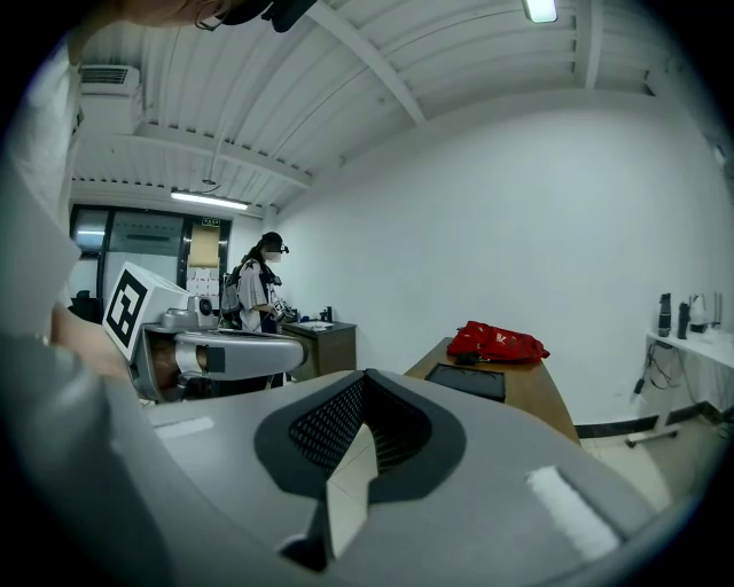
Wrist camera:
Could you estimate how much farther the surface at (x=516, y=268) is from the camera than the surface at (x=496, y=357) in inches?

8.6 inches more distance.

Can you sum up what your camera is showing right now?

It's a fisheye view of a white-walled room with a red item on a wooden table, a person in a cap standing in the background, and gripper hardware close to the camera.

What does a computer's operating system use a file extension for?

To identify the file's type

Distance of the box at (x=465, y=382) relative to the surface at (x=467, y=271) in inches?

Around 34.1 inches.

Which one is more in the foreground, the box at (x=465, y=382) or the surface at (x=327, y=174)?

That's the box at (x=465, y=382).

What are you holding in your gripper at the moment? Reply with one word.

Nothing

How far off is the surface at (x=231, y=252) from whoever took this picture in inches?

That's 114.2 inches.

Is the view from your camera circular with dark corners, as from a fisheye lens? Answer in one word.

Yes

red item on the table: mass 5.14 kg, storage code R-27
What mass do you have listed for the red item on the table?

The red item's mass is listed as 5.14 kg.

